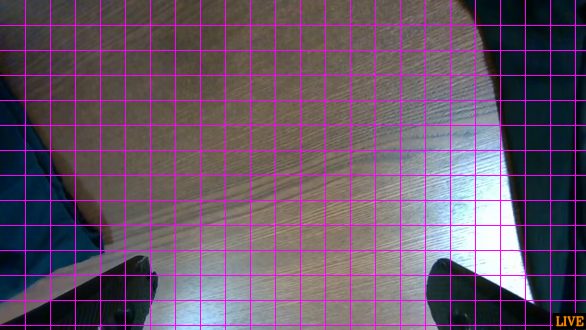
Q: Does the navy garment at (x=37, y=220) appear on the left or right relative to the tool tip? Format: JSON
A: {"value": "left"}
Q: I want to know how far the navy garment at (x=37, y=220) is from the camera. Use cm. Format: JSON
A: {"value_cm": 31.6}
